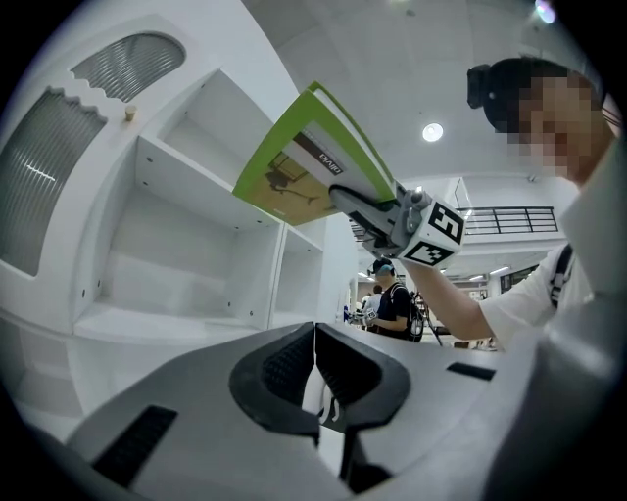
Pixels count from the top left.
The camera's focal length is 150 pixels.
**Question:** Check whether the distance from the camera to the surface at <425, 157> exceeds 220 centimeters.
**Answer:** Yes.

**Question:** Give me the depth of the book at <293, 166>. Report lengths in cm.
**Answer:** ~17.2 centimeters.

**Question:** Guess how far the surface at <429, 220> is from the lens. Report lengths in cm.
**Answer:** ~15.9 centimeters.

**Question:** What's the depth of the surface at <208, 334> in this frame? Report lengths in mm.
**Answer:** ~242 millimeters.

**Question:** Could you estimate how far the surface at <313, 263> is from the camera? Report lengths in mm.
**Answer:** ~668 millimeters.

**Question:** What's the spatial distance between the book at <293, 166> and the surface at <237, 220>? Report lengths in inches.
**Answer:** ~13.3 inches.

